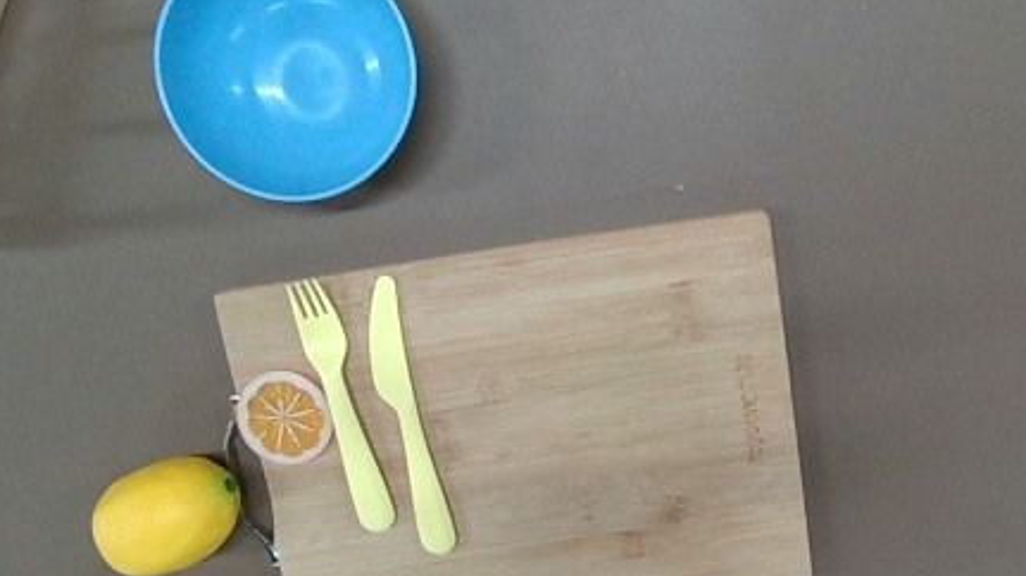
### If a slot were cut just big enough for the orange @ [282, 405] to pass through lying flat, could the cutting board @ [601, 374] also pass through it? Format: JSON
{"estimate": "no"}

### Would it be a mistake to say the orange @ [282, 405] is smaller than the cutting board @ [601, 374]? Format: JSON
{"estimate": "no"}

